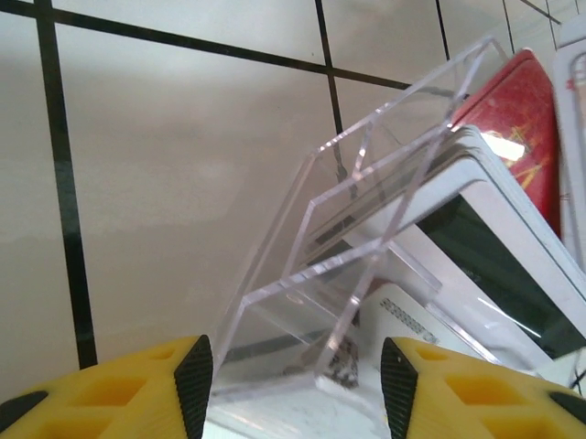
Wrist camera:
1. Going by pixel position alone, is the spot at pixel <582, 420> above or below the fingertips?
Below
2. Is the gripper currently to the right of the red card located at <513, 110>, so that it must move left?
No
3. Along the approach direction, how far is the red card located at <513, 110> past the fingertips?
1.4 inches
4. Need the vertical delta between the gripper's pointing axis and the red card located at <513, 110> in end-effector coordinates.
Up: 2.2 inches
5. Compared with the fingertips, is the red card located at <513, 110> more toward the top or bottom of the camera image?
Top
